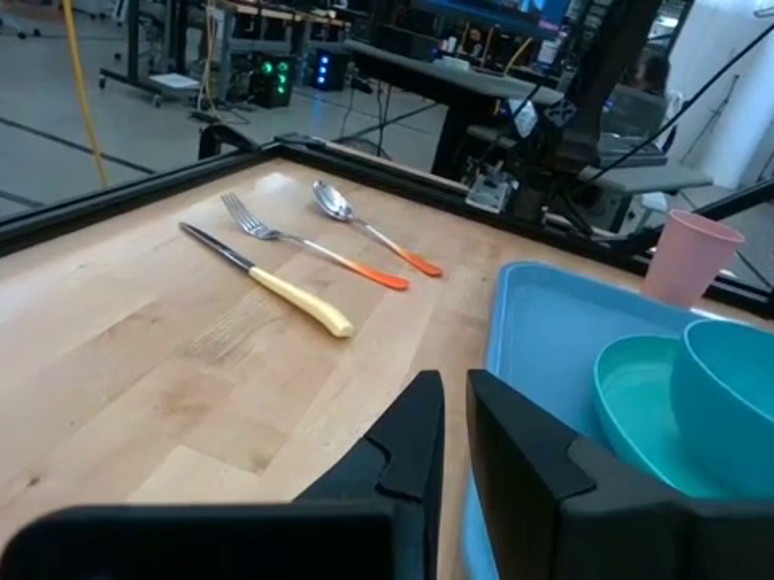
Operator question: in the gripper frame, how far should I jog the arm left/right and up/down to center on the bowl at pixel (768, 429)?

To line the gripper up with the bowl at pixel (768, 429) in its own frame, it should move 0.205 m right and 0.122 m down.

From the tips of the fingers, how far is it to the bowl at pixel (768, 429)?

From the end effector fingertips to the bowl at pixel (768, 429) it is 0.288 m.

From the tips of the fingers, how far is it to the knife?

From the end effector fingertips to the knife it is 0.336 m.

